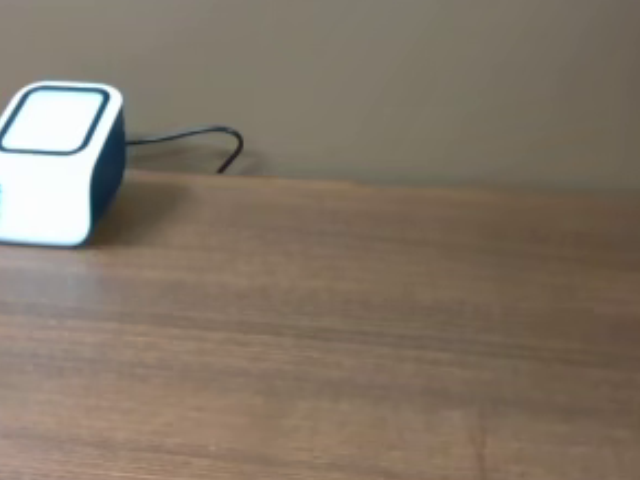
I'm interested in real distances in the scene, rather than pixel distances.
The spot at [244, 467] lies at a distance from the spot at [364, 31] of about three hundred seventy-three millimetres.
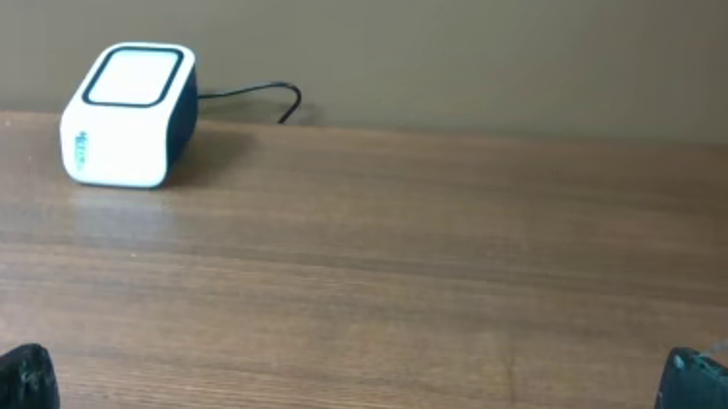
The spot at [259, 203] lies at a distance from the spot at [406, 222] of about one hundred eighteen millimetres.
